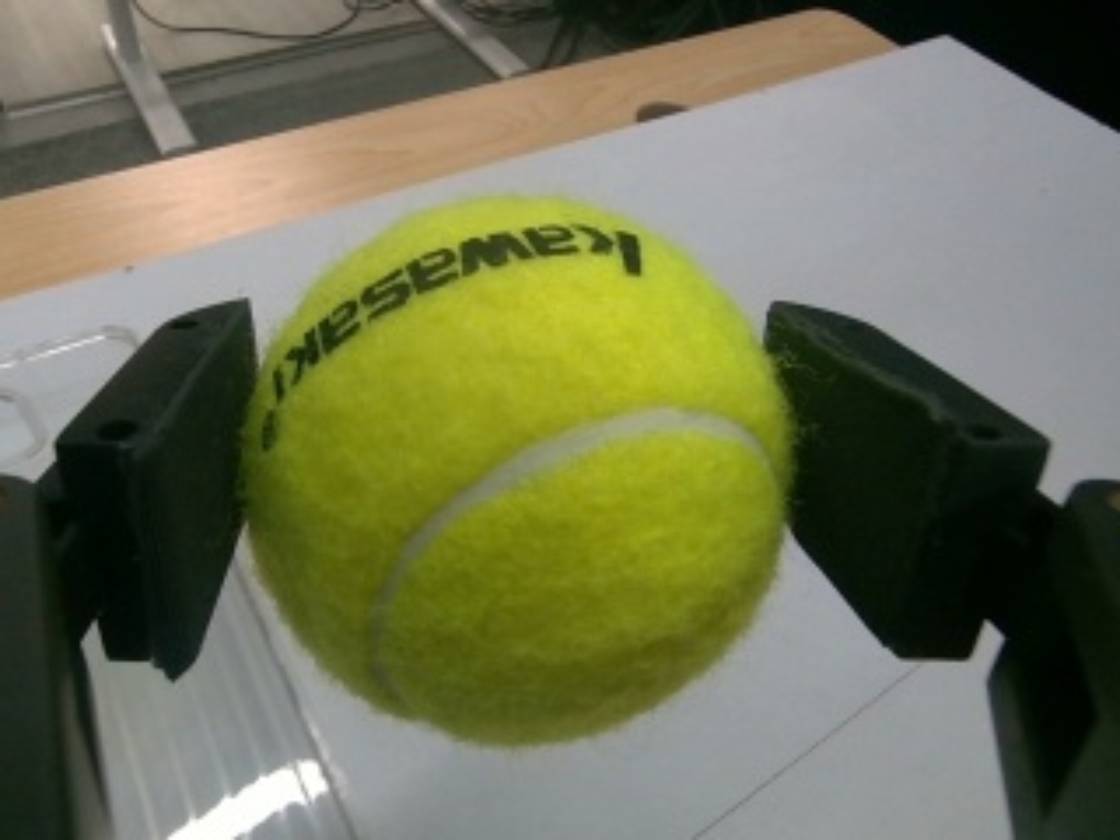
Before I do anything, I need to know how wide the tennis ball at (x=516, y=435) is. Answer in a sentence.
From the image, the width of the tennis ball at (x=516, y=435) is estimated at 68 mm.
